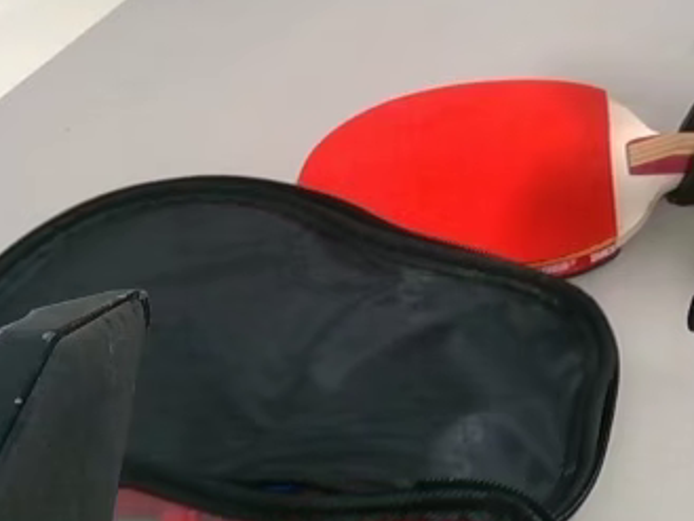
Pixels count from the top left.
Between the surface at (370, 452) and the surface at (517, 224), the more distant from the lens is the surface at (517, 224).
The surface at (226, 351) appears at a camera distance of three hundred seven millimetres.
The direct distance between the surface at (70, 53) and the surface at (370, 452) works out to four hundred fifty-eight millimetres.
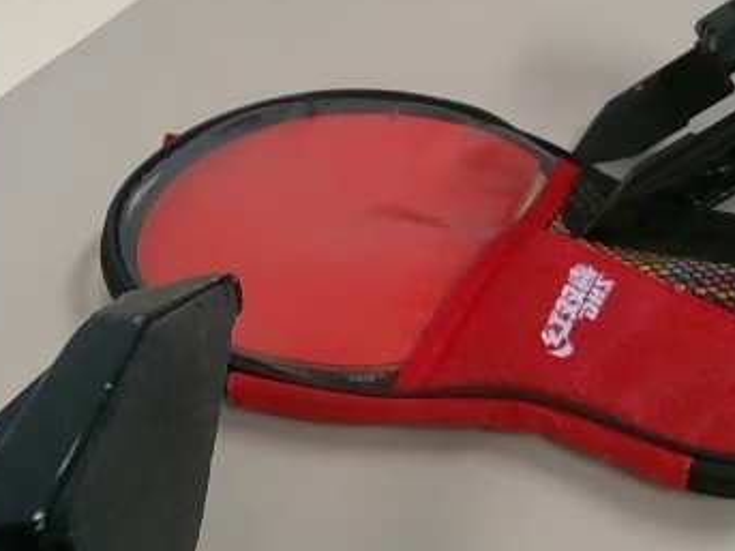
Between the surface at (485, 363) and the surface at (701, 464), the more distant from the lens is the surface at (485, 363).
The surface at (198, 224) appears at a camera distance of three hundred forty-one millimetres.
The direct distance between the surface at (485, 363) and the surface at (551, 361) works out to twenty-one millimetres.
